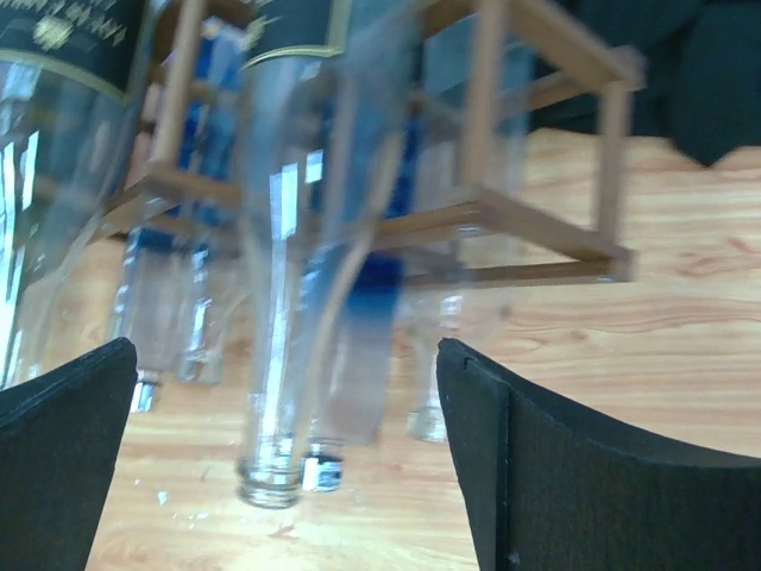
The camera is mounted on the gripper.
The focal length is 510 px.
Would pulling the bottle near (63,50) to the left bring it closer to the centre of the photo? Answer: No
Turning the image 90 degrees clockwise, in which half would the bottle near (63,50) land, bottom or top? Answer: Top
